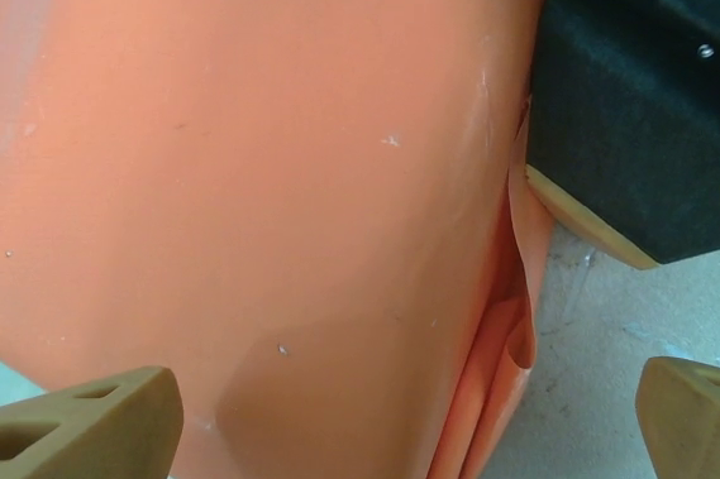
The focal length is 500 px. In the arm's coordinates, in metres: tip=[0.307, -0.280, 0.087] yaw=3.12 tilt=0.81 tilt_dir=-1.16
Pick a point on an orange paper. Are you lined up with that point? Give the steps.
Orange paper: pixel (280, 182)
Going straight down, the gripper lands at: (405, 382)
Gap right in the picture ≈ -0.027 m
Gap up in the picture ≈ 0.041 m
Picture right, in the arm's axes = (cos(yaw), sin(yaw)) = (cos(3.12), sin(3.12)) = (-1.000, 0.022)
Picture up, in the arm's axes = (-sin(yaw), cos(yaw)) = (-0.022, -1.000)
Move = gap right × picture right + gap up × picture up = -0.027 × (-1.000, 0.022) + 0.041 × (-0.022, -1.000) = (0.026, -0.042) m
Target = tip + move = (0.307, -0.280) + (0.026, -0.042) = (0.333, -0.322) m
Length of the move = √(0.026² + (-0.042)²) = 0.049 m
Lined up (within 0.02 m)? 0.049 ≥ 0.02, so no
